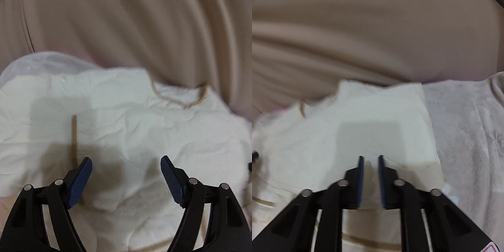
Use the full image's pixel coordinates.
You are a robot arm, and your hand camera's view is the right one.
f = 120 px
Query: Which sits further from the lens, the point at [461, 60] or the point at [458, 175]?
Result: the point at [461, 60]
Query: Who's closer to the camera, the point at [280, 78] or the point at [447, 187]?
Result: the point at [447, 187]
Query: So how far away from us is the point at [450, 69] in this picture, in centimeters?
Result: 24.8 cm
